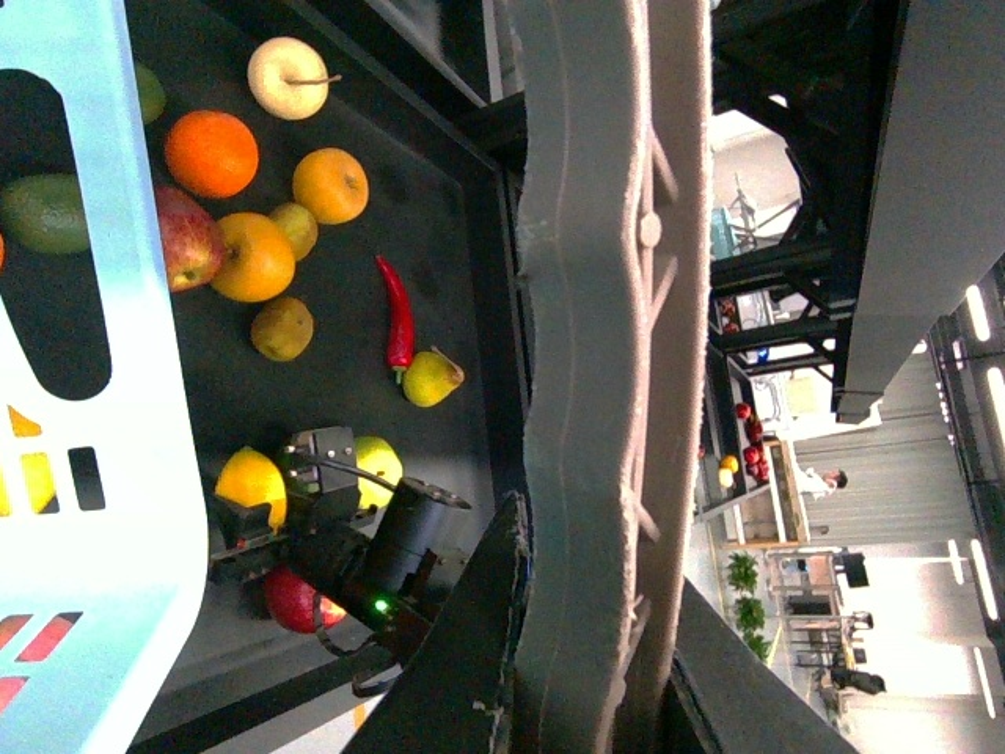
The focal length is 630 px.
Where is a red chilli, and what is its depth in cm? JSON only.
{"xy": [394, 313], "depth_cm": 79.1}
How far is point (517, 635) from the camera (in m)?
0.068
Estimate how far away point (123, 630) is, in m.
0.215
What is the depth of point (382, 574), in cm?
43.4
